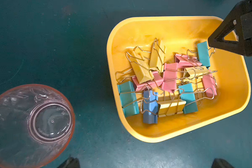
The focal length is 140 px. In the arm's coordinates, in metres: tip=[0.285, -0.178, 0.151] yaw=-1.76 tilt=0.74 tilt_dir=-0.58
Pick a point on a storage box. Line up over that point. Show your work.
Storage box: pixel (230, 87)
Where the gripper would land: (116, 138)
Offset right in the image ≈ 0.216 m
Offset up in the image ≈ 0.088 m
Image right, in the arm's axes = (cos(yaw), sin(yaw)) = (cos(-1.76), sin(-1.76)) = (-0.188, -0.982)
Image up, in the arm's axes = (-sin(yaw), cos(yaw)) = (0.982, -0.188)
Move = offset right × image right + offset up × image up = 0.216 × (-0.188, -0.982) + 0.088 × (0.982, -0.188) = (0.046, -0.229) m
Target = tip + move = (0.285, -0.178) + (0.046, -0.229) = (0.331, -0.407) m
Length of the move = √(0.046² + (-0.229)²) = 0.234 m
Lined up already (within 0.02 m)? 0.234 ≥ 0.02, so no
